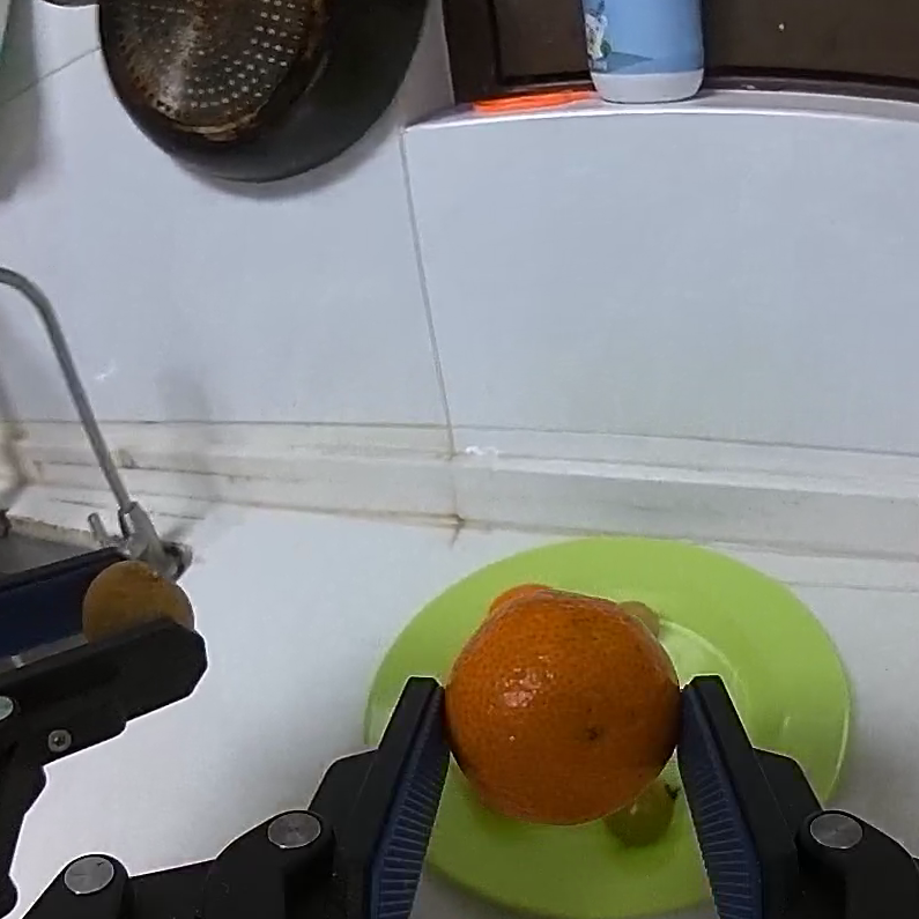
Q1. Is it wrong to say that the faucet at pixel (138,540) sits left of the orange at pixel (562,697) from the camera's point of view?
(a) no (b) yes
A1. a

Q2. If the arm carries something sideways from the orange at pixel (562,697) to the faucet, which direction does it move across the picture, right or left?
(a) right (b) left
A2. b

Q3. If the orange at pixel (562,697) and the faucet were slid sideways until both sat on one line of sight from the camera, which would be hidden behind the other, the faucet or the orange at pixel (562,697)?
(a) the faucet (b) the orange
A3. a

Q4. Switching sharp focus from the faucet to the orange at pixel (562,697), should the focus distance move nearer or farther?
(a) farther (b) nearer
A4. b

